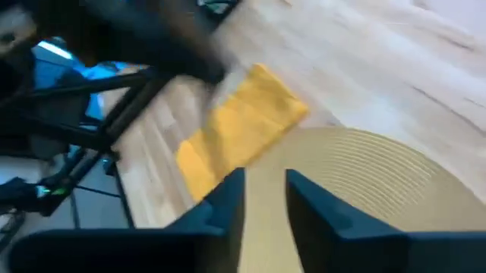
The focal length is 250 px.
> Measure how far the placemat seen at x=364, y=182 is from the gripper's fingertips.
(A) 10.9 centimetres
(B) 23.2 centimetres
B
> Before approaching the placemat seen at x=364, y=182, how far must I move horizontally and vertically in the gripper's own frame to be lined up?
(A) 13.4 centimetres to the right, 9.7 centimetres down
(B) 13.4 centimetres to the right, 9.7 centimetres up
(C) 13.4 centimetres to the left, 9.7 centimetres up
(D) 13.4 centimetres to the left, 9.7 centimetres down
A
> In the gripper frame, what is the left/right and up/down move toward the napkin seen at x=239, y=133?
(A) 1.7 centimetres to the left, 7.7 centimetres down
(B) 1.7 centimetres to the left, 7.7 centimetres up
A
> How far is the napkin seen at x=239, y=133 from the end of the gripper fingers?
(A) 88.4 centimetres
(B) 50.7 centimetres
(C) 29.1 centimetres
C
